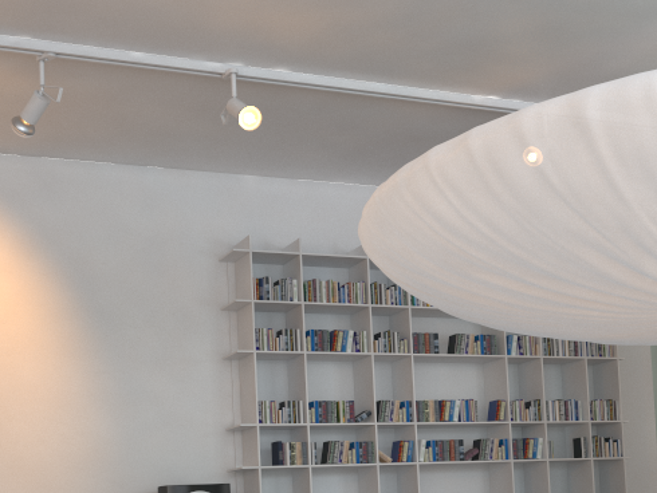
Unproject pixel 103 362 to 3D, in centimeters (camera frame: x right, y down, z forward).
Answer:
(-98, 51, 526)

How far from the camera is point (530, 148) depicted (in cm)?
154

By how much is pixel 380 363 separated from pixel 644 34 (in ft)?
7.10

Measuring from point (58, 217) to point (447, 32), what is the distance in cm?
204

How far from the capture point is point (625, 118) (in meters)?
1.46

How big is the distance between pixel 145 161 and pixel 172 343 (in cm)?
82

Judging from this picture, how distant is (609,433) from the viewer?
19.8 feet

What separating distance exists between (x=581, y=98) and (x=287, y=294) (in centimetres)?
402

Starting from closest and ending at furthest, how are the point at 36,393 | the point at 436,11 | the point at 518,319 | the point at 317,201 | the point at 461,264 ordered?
the point at 461,264, the point at 518,319, the point at 436,11, the point at 36,393, the point at 317,201

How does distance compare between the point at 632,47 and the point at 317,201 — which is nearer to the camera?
the point at 632,47

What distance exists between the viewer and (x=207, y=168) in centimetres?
561

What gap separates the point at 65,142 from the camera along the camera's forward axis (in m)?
5.20

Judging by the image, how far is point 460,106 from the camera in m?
4.82

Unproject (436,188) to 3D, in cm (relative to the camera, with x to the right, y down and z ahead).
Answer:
(15, -8, 170)

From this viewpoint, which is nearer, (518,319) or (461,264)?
(461,264)

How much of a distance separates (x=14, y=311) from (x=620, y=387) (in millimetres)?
2983

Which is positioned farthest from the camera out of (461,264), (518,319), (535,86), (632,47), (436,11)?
(535,86)

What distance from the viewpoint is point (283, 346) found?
17.6 ft

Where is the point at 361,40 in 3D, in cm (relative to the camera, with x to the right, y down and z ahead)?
(12, -70, 426)

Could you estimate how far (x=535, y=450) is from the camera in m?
5.74

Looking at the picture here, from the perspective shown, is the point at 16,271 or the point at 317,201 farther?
the point at 317,201

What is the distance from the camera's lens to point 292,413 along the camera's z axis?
210 inches

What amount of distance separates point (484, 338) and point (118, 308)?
1755mm
